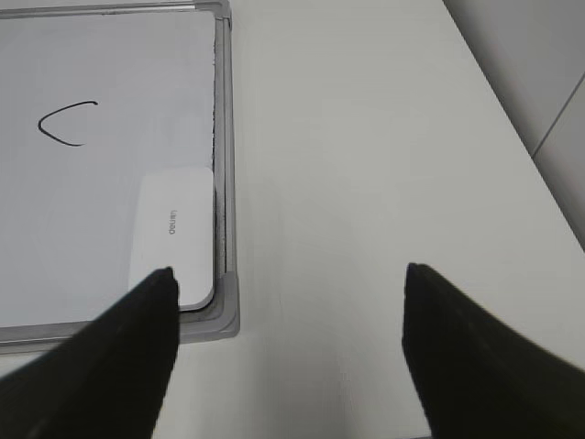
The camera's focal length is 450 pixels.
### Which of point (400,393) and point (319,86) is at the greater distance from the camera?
point (319,86)

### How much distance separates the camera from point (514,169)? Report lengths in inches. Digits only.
17

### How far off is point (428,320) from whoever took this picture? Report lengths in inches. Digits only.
4

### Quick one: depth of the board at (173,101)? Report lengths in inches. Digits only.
19

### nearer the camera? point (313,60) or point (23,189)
point (23,189)

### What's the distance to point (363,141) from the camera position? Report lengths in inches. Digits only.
18

